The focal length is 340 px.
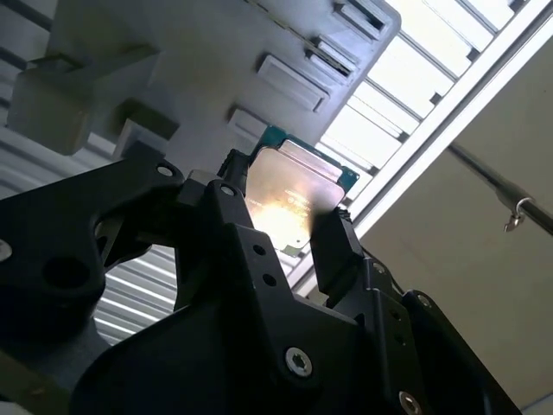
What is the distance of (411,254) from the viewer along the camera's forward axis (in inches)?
55.56

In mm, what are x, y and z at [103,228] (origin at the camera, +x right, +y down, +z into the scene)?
(-42, 5, 83)

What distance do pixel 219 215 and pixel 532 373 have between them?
8.145 feet

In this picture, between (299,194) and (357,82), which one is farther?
(357,82)

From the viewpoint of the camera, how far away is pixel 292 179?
13.6cm

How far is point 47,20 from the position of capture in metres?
0.252

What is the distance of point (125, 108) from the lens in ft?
0.923

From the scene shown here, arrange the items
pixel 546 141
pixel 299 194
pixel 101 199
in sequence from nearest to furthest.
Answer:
pixel 101 199 → pixel 299 194 → pixel 546 141

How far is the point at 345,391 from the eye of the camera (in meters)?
0.068

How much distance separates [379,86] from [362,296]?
0.747 feet

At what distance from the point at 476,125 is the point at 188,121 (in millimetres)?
1148

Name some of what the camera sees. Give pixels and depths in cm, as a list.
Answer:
- cpu (289, 193): 13.9 cm

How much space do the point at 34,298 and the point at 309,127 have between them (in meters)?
0.257

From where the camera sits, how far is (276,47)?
10.16 inches

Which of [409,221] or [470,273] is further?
[470,273]

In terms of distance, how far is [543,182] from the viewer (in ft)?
4.088

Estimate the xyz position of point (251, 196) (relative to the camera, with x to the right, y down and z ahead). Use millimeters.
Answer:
(-10, -4, 139)

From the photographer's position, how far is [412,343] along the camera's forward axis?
0.084 meters
